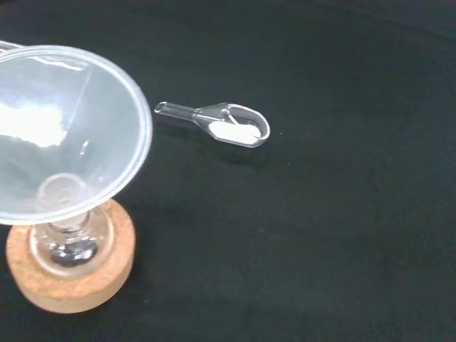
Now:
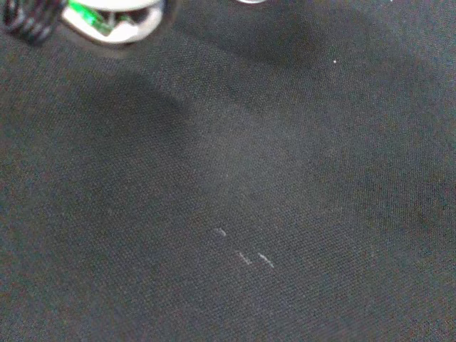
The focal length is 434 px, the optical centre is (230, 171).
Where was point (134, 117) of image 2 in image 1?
[227, 193]
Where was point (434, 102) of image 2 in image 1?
[333, 170]
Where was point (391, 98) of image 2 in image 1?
[316, 171]
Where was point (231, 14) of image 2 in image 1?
[250, 149]
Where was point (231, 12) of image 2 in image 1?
[249, 148]
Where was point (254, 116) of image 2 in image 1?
[267, 186]
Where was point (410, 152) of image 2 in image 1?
[326, 191]
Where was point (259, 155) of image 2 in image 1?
[272, 199]
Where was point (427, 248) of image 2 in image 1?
[337, 223]
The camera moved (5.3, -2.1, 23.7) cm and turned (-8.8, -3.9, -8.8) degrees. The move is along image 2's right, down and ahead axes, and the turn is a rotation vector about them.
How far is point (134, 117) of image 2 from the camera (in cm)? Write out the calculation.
In image 1: (227, 193)
Lens distortion: small
Corrected for the turn = (227, 193) rotated by (8.8, 3.9, 8.8) degrees = (258, 128)
Disparity in x = 258 - 134 = 124 px
Pixels from centre = 258 - 230 = 28 px
Depth = (focal length · move right - pixels from centre · move ahead) / disparity = (434 · 5.3 - 28 · 23.7) / 124 = (2300.2 - 663.6) / 124 = 1636.6 / 124 = 13.2 cm
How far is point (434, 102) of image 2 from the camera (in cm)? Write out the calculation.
In image 1: (333, 170)
Lens distortion: small
Corrected for the turn = (333, 170) rotated by (8.8, 3.9, 8.8) degrees = (370, 121)
Disparity in x = 370 - 434 = -64 px
Pixels from centre = 370 - 230 = 140 px
Depth = (focal length · move right - pixels from centre · move ahead) / disparity = (434 · 5.3 - 140 · 23.7) / (-64) = (2300.2 - 3318) / (-64) = -1017.8 / (-64) = 15.9 cm
